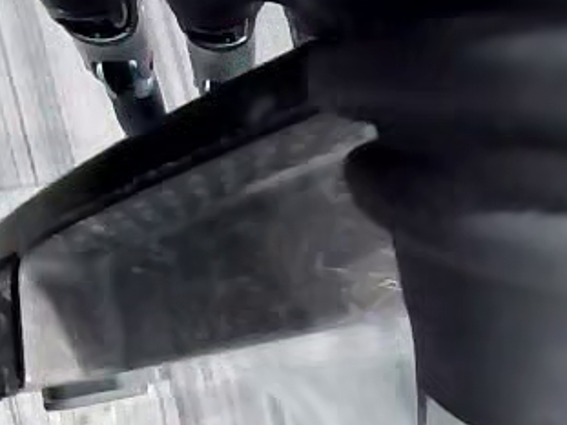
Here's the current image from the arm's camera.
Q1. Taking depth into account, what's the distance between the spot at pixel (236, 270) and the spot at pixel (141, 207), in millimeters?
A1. 24

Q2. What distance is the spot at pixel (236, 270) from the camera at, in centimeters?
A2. 12.1

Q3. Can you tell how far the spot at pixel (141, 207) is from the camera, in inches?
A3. 4.8

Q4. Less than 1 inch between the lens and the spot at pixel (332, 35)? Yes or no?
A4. no

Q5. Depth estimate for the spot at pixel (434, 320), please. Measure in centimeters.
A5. 7.0

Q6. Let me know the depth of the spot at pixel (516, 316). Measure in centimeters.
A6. 6.2

